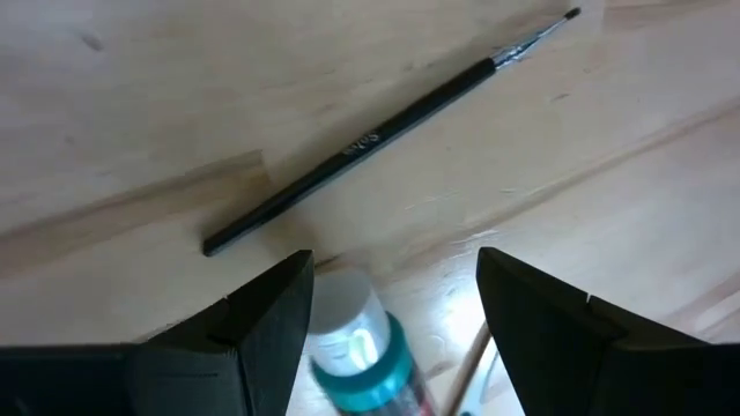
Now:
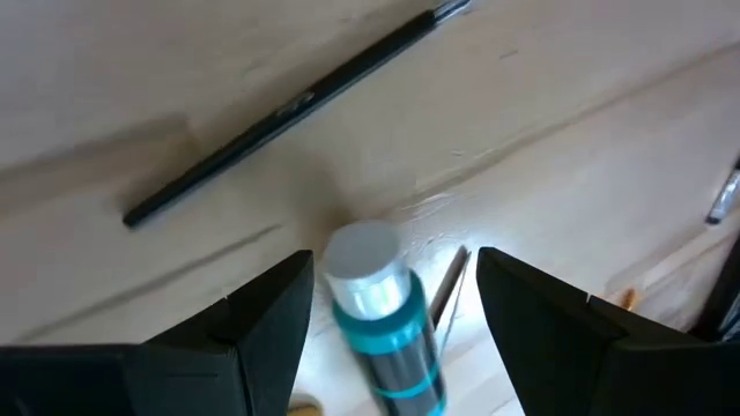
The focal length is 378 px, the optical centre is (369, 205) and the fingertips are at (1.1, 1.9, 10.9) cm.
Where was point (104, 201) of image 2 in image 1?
[187, 230]
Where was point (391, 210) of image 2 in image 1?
[440, 245]
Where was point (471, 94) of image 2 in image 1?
[523, 134]
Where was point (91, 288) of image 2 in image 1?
[168, 309]
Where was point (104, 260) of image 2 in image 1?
[181, 284]
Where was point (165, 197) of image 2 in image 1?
[237, 229]
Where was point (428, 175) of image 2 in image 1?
[477, 211]
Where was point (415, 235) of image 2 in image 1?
[463, 270]
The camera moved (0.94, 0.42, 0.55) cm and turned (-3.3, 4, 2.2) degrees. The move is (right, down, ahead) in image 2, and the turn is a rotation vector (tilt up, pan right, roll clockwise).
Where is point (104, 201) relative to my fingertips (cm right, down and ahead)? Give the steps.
Same point in image 1: (187, 230)
Lens distortion: small
With the camera's turn undone = (187, 230) rotated by (3.3, -4, -2.2) degrees = (155, 216)
Disparity in x = 155 - 104 = 51 px
Pixels from centre = 155 - 369 = -214 px
Depth = (focal length · move right - pixels from centre · move ahead) / disparity = (378 · 0.94 - (-214) · 0.55) / 51 = (355.32 - (-117.7)) / 51 = 473.02 / 51 = 9.3 cm
Right of the camera = (x - centre x) · depth / focal length = (104 - 369) · 9.3 / 378 = -6.5 cm
Down from the camera = (y - centre y) · depth / focal length = (201 - 205) · 9.3 / 378 = -0.1 cm
Offset = (right, down, depth) - fingertips = (-6.5, -0.1, 9.3) - (1.1, 1.9, 10.9) = (-7.6, -2.0, -1.6) cm
Would the fingertips close on that exact spot? no
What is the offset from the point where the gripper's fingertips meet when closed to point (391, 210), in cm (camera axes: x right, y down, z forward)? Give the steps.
Same point in image 1: (440, 245)
Lens distortion: small
With the camera's turn undone = (440, 245) rotated by (3.3, -4, -2.2) degrees = (414, 221)
Disparity in x = 414 - 391 = 23 px
Pixels from centre = 414 - 369 = 45 px
Depth = (focal length · move right - pixels from centre · move ahead) / disparity = (378 · 0.94 - 45 · 0.55) / 23 = (355.32 - 24.75) / 23 = 330.57 / 23 = 14.4 cm
Right of the camera = (x - centre x) · depth / focal length = (391 - 369) · 14.4 / 378 = 0.8 cm
Down from the camera = (y - centre y) · depth / focal length = (210 - 205) · 14.4 / 378 = 0.2 cm
Offset = (right, down, depth) - fingertips = (0.8, 0.2, 14.4) - (1.1, 1.9, 10.9) = (-0.3, -1.7, 3.5) cm
Would the fingertips close on that exact spot? no
